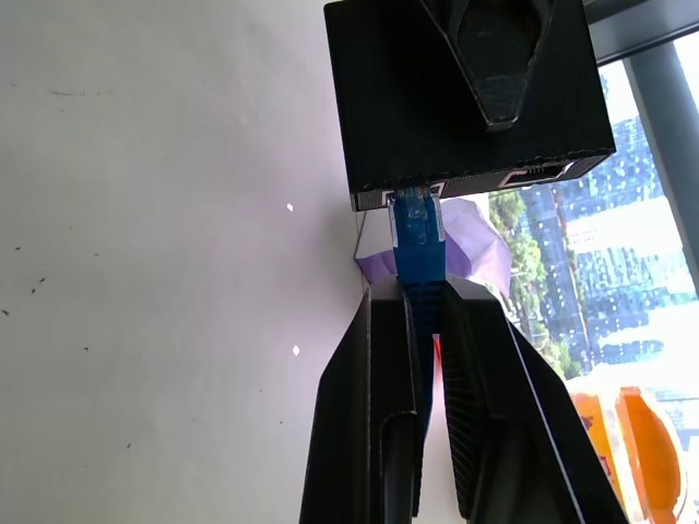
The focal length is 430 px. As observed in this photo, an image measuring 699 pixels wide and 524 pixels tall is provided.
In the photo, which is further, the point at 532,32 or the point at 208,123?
the point at 208,123

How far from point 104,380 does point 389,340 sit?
99 millimetres

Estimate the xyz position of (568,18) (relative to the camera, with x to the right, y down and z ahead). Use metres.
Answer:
(0.046, -0.050, 0.087)

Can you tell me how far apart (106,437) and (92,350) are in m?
0.025

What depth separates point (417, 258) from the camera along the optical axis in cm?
8.9

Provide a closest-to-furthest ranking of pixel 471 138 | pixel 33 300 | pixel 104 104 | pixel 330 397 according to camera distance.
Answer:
pixel 330 397, pixel 471 138, pixel 33 300, pixel 104 104

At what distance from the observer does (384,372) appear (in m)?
0.066

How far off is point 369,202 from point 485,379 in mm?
45

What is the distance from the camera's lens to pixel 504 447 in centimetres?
6.1

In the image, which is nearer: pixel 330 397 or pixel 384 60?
pixel 330 397

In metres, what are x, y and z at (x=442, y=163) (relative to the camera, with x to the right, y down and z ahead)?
(0.020, -0.020, 0.086)

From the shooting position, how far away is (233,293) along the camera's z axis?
183mm

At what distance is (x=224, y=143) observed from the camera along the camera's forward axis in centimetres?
20.5

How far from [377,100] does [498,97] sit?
0.95 inches

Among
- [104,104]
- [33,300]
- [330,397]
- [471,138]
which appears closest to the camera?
[330,397]

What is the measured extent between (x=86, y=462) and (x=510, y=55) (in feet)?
0.469

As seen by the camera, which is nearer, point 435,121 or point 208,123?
point 435,121

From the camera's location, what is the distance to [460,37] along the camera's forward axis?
81 millimetres

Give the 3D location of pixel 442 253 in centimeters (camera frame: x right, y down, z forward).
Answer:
(2.0, -0.2, 8.9)

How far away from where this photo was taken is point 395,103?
89mm

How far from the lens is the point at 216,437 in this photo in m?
0.154

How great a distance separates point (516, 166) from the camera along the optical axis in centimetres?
8.4

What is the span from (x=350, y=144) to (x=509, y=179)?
0.112 feet
